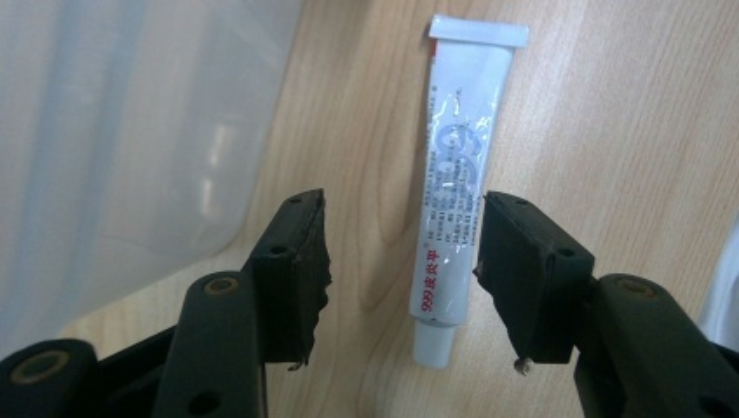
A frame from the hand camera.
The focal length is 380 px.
Please estimate how far the spot at pixel [525, 314] lies from the spot at pixel [731, 175]. Give it in inches. Just about 5.0 inches.
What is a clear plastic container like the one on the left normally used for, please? It is normally used for storing or holding things.
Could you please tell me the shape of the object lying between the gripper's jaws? It is long and narrow, with a flat, wider end and a rounded cap at the other end.
The tube at [454, 187] vs the spot at pixel [525, 314], which is nearer the lens? I'd say the spot at pixel [525, 314].
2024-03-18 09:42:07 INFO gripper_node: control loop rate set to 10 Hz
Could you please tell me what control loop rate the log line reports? 10 Hz
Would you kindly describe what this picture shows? A black two-jawed gripper is positioned around a white tube with red and blue markings on a light wood-grain surface, with a translucent plastic container on the left.
